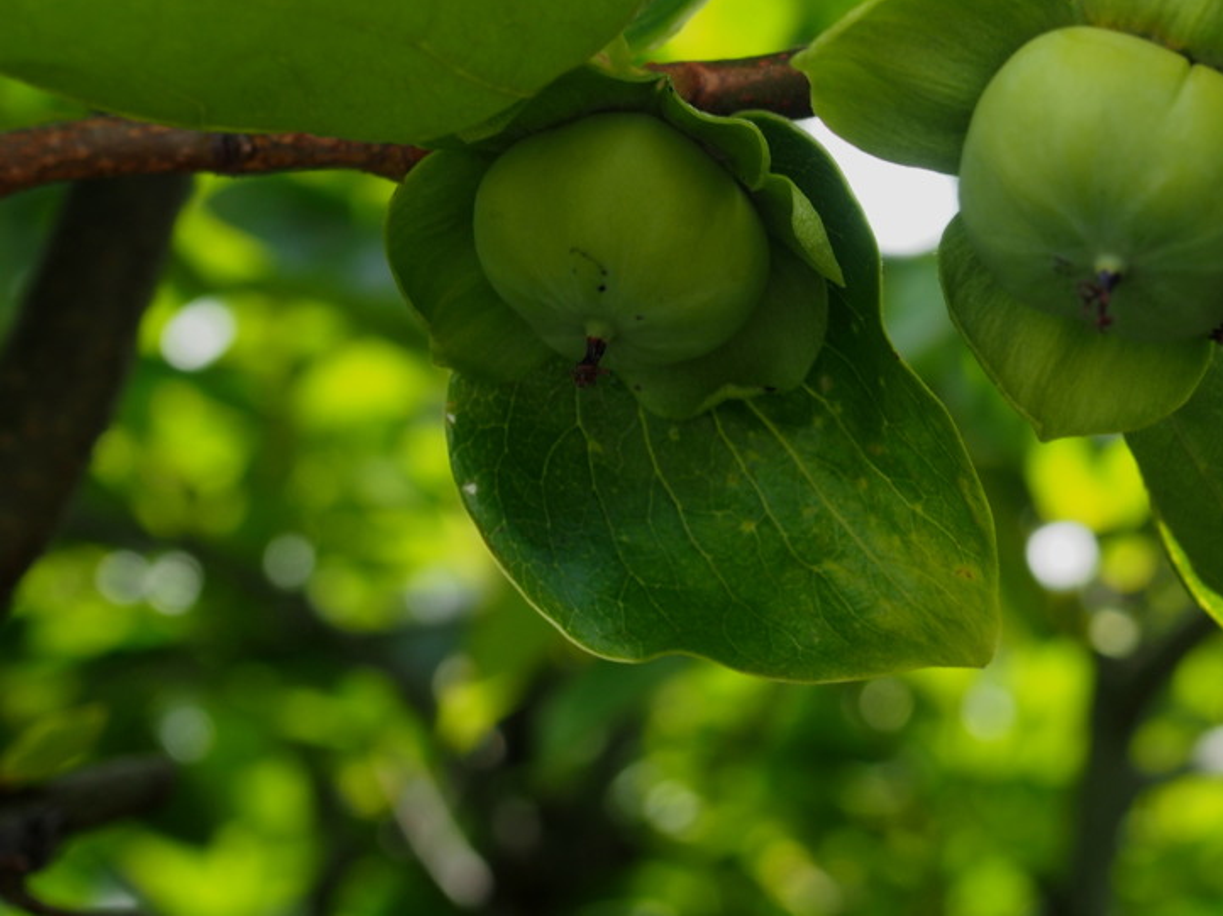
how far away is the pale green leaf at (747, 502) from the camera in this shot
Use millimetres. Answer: 283 mm
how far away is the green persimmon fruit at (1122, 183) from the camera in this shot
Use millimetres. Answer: 234 mm
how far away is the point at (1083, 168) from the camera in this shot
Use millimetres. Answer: 234 mm
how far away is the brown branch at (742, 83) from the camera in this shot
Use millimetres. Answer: 267 mm
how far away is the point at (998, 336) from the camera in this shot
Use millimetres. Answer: 258 mm
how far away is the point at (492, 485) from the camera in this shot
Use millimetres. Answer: 288 mm
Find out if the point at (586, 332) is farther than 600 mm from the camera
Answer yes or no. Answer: no
